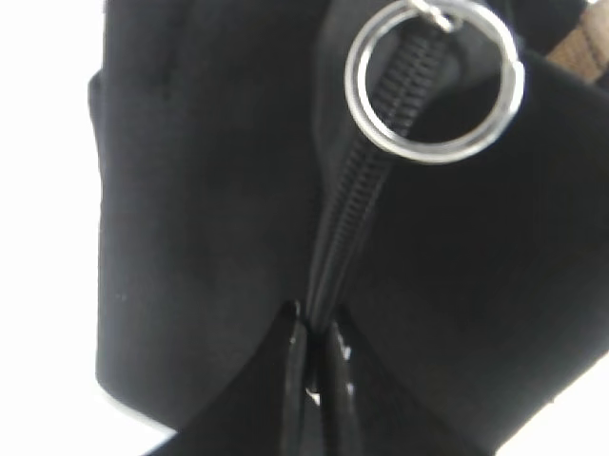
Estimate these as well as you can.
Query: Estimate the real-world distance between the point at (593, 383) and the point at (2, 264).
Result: 25.4 cm
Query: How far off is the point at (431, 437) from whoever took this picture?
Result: 6.5 cm
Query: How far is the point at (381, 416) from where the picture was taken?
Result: 7.1 cm
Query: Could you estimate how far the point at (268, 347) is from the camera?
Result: 9.4 cm
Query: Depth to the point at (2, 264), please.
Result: 19.0 cm
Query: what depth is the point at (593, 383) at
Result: 20.6 cm
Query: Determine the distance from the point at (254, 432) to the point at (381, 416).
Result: 1.9 cm
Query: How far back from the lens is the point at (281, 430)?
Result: 6.7 cm
